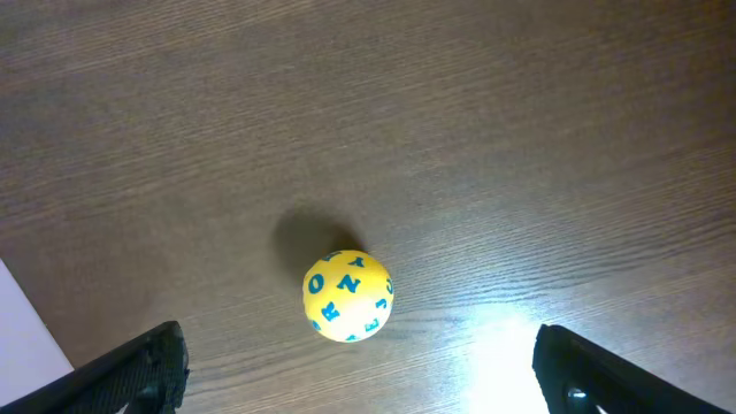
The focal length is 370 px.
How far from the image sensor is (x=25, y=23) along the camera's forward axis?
0.873 ft

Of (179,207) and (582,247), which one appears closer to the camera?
(179,207)

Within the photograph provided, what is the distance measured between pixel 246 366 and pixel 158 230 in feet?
0.436

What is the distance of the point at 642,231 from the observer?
0.323 metres

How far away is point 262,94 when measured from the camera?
285 millimetres

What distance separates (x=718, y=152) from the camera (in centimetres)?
31.9

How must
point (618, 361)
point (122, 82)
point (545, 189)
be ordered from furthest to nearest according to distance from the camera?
1. point (545, 189)
2. point (122, 82)
3. point (618, 361)

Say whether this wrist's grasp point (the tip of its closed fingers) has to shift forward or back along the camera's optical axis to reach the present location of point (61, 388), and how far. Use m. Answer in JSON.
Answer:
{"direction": "back", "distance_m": 0.035}

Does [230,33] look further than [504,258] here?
No

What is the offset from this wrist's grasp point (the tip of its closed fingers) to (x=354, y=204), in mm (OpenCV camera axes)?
(-8, -36, 206)

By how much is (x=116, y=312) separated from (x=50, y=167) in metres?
0.122

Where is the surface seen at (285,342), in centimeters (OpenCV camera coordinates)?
(-6.6, 11.4, 31.1)

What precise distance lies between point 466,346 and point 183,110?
11.86 inches

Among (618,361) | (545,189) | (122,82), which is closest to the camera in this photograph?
(618,361)

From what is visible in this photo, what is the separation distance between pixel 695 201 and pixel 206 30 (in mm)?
429

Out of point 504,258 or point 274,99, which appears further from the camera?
point 504,258

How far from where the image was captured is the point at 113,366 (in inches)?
2.67

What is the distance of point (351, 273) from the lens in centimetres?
25.1

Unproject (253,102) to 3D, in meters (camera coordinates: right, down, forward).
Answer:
(-0.085, -0.079, 0.285)

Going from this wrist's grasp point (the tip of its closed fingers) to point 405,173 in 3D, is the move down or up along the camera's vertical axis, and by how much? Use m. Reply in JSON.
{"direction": "up", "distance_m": 0.061}

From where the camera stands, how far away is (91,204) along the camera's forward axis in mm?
285

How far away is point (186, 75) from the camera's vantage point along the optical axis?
0.914 ft

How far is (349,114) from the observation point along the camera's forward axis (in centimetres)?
29.2

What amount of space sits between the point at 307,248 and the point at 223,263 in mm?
68

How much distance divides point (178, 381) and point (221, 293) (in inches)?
8.76

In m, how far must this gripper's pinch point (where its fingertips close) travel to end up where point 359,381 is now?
0.254

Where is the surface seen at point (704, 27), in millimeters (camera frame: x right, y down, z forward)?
(279, -147, 305)
